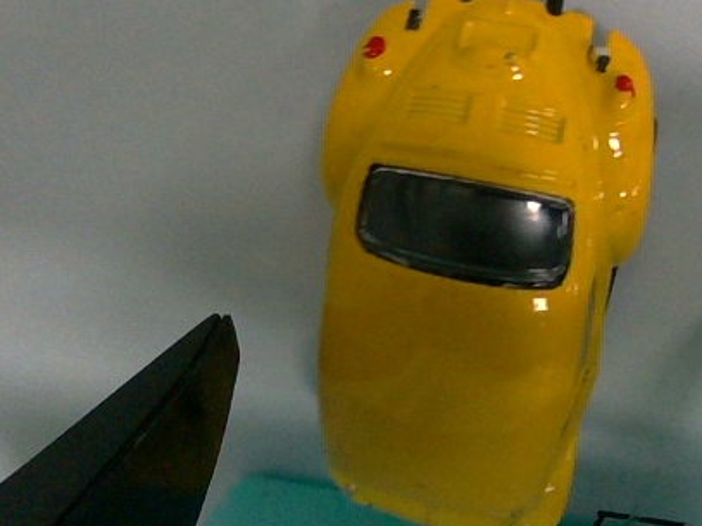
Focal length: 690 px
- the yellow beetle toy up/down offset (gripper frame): Up: 23 millimeters.
